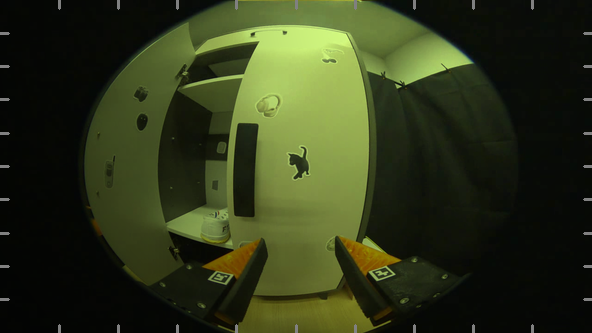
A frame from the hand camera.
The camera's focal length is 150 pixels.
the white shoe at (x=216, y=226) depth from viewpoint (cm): 26.6
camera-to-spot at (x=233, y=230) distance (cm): 21.6
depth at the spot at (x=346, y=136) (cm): 23.3
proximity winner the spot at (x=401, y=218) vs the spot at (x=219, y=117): spot at (x=219, y=117)
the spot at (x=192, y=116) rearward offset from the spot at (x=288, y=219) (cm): 15.3
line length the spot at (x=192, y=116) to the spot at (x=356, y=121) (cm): 49.7
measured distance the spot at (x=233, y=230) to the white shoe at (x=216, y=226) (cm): 8.7
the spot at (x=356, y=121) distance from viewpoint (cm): 23.5
